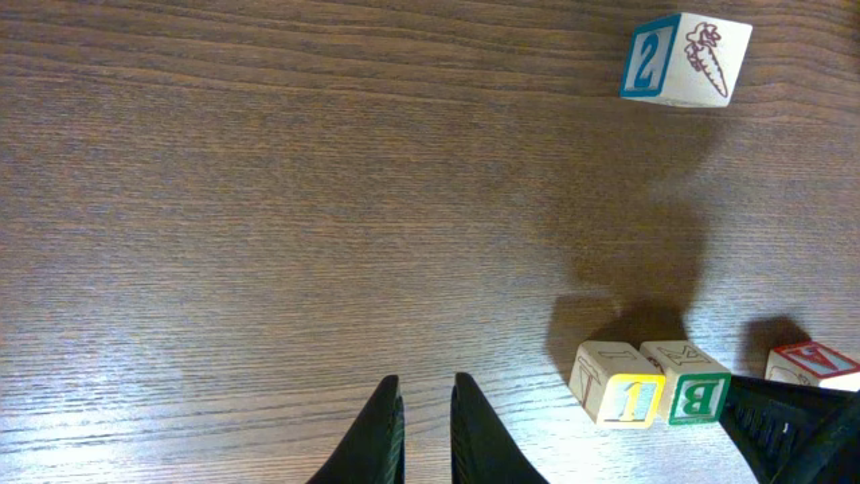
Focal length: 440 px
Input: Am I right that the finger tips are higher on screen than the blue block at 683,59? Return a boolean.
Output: false
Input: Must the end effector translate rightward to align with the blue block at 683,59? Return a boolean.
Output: true
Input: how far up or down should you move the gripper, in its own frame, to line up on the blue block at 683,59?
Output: 6.3 centimetres up
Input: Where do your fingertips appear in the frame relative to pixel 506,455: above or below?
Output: above
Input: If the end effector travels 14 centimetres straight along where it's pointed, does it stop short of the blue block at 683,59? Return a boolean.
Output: false
